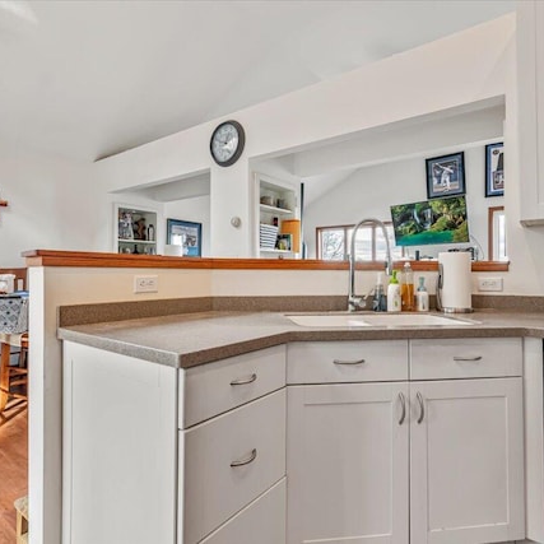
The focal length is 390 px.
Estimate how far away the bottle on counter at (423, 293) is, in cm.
187.2
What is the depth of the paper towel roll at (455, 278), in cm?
180.3
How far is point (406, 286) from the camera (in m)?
1.891
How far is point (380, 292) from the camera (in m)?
1.870
